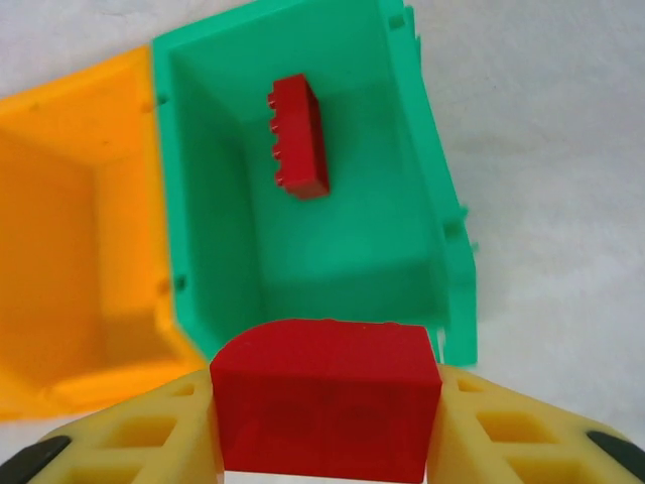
Measured from the camera, pixel (57, 234) is 25.0 centimeters away.
A string stretched from pixel (436, 122) to the red lego at (325, 398) would measure 19.7 centimeters.
The distance from pixel (389, 280) to pixel (380, 468) is 14.7 centimeters.
